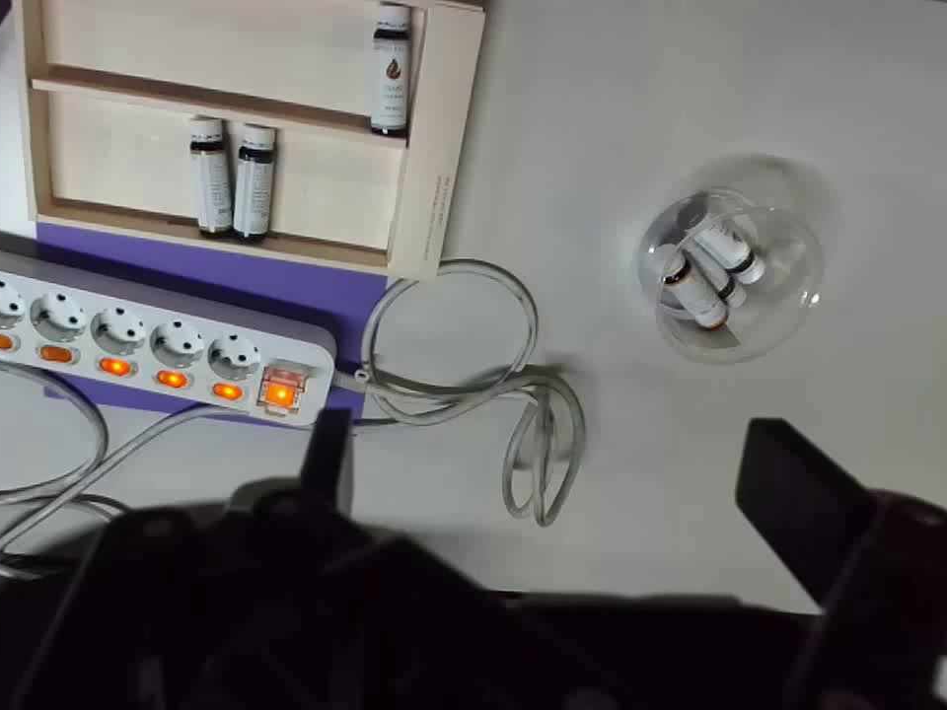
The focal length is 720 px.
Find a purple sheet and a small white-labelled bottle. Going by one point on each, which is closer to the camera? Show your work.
Purple sheet: pixel (326, 297), depth: about 56.4 cm
Small white-labelled bottle: pixel (211, 178), depth: about 49.3 cm
Comparison: 49.3 < 56.4
Closer: small white-labelled bottle
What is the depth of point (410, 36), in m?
0.469
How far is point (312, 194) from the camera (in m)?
0.525
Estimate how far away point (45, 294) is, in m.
0.510
